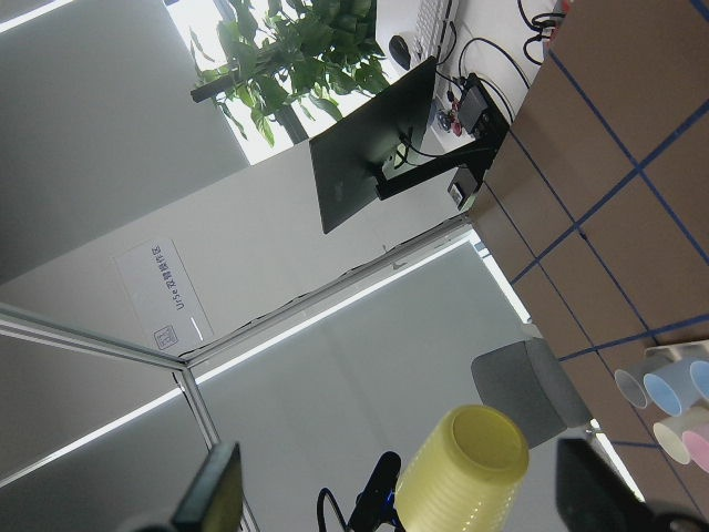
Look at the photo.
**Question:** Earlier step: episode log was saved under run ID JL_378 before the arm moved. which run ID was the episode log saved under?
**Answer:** JL_378

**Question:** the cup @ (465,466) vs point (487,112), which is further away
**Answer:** Point (487,112)

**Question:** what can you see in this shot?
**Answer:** Several coloured cups, a monitor, a keyboard, a mouse, a leafy plant, a grey chair, cables and a brown surface with dark blue lines.

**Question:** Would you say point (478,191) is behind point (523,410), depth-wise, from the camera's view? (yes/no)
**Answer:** No

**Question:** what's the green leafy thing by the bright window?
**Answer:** A plant

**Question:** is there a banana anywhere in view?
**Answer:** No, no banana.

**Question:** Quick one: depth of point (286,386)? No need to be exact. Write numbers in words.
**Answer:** Nine feet

